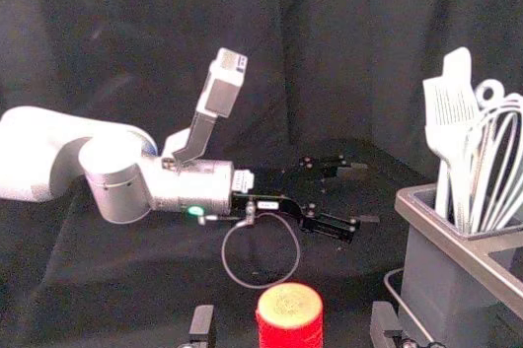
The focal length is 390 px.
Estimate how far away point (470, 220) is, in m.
0.252
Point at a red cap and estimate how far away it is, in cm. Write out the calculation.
Location: (290, 325)
Edge pixels: (258, 323), (323, 323)
Apparent size = 323 - 258 = 65 px
True size ~ 2.8 cm
Depth = focal length * true size / apparent size = 390 * 2.8 / 65 = 16.8 cm
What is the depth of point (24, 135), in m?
0.389
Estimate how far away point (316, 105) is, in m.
0.850
